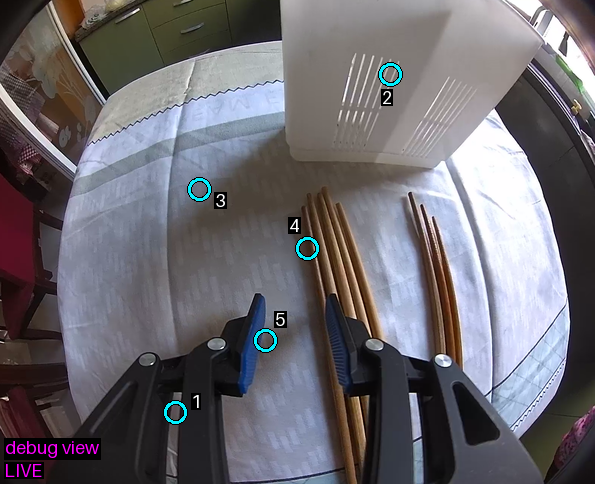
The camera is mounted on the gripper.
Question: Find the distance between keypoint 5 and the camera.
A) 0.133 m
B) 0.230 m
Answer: A

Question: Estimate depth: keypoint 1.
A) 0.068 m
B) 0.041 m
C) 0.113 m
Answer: C

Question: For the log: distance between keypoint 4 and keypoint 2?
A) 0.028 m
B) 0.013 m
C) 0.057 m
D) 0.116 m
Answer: D

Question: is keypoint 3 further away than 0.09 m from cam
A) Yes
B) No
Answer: A

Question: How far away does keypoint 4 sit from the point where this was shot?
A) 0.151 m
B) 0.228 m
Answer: A

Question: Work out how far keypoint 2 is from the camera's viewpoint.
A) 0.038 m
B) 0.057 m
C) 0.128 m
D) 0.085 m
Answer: D

